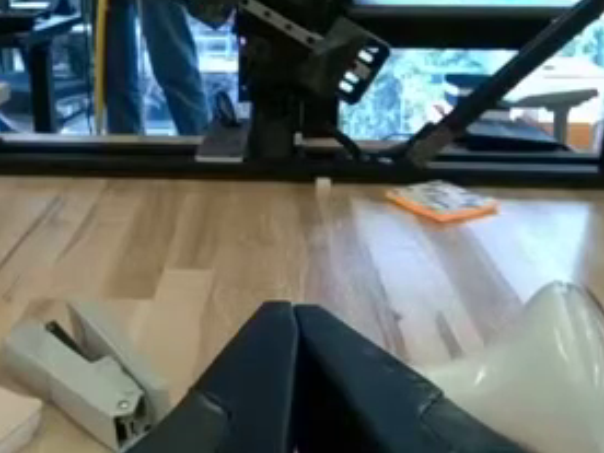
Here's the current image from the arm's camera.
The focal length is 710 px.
Depth difference? pixel 502,33 vs. pixel 305,167. (in cm) Just the number.
32.1
Depth difference? pixel 517,173 vs. pixel 208,314. (in cm) Just the number.
29.2
Depth difference? pixel 226,182 vs. pixel 49,384. (in cm) Just the number.
37.3
